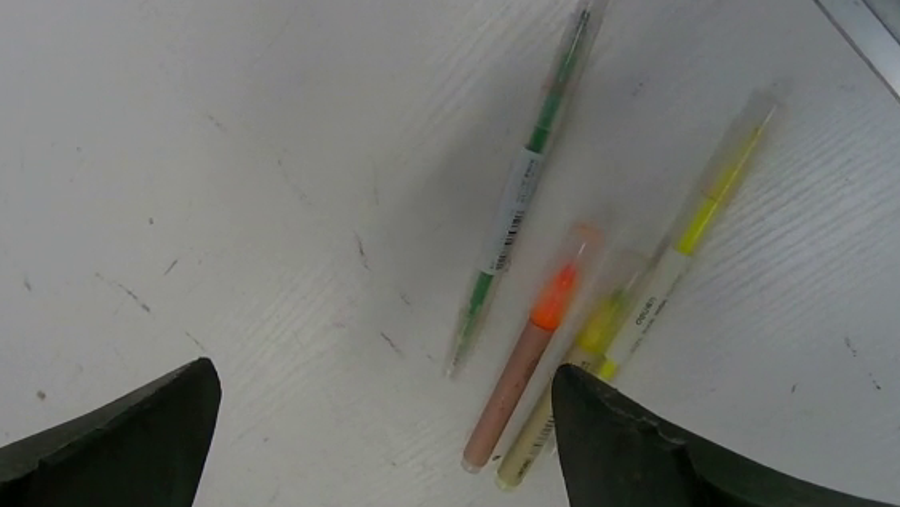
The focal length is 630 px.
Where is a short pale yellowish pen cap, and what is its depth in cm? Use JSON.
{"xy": [726, 168], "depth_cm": 20.1}
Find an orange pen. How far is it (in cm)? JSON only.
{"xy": [581, 245], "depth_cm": 22.8}
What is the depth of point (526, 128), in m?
0.217
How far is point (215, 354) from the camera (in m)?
0.307
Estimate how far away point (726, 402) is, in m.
0.236
